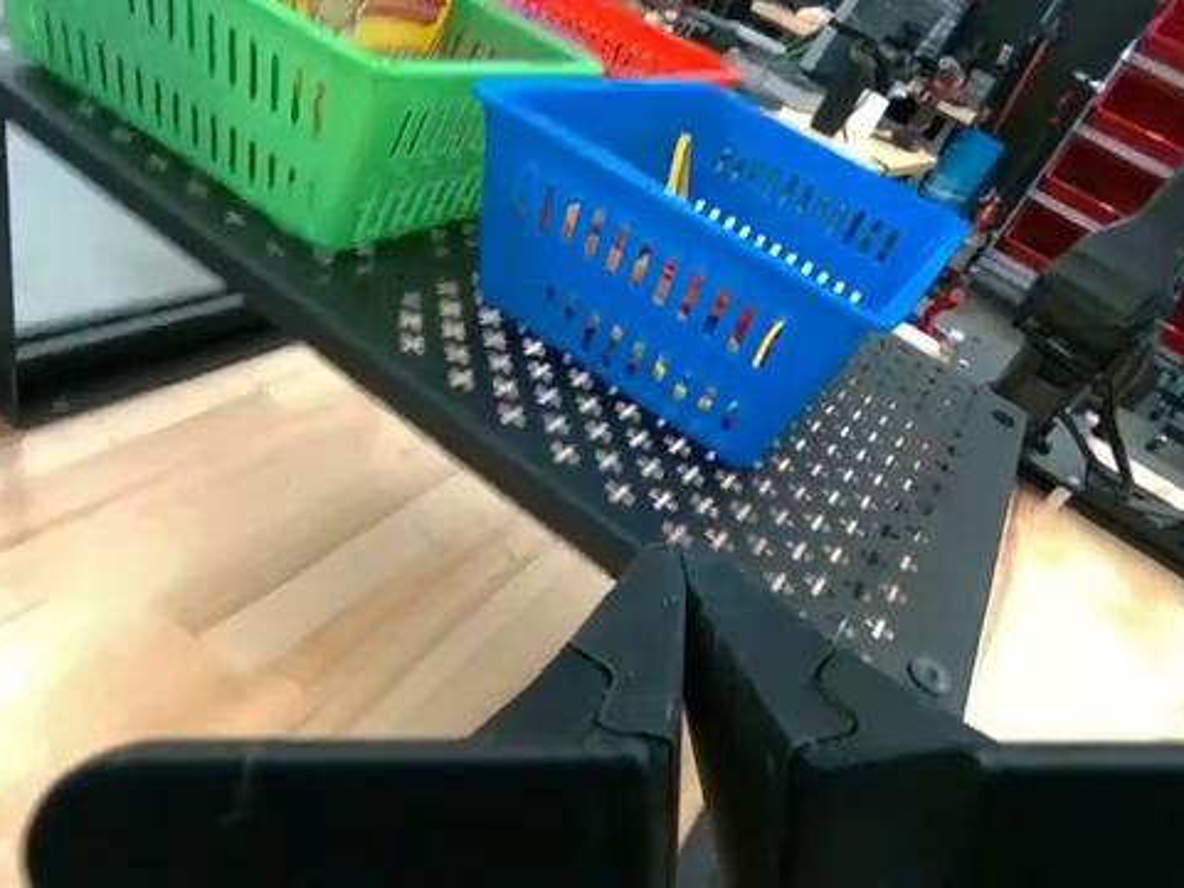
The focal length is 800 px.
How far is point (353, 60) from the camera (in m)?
0.17
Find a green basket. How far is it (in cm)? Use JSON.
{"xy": [331, 127], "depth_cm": 18.7}
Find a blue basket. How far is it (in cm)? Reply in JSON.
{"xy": [714, 294], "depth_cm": 18.0}
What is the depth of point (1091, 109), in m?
3.46
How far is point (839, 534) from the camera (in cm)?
20.3
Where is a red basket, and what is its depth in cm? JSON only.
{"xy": [637, 50], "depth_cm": 36.2}
